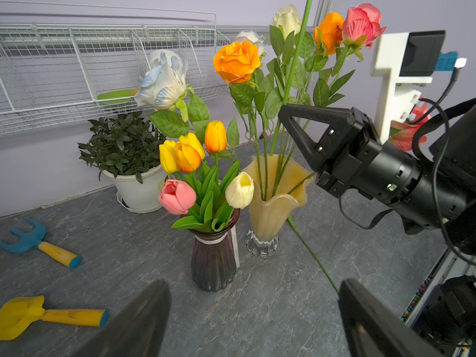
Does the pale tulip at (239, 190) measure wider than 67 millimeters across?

no

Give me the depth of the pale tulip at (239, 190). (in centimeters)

That's 23.1 centimeters.

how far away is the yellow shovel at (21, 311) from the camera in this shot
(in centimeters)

Roughly 36.5 centimeters from the viewpoint.

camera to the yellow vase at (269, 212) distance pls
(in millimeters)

Close to 383 millimeters.

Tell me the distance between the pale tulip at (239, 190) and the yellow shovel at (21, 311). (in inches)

My estimate is 18.9 inches.

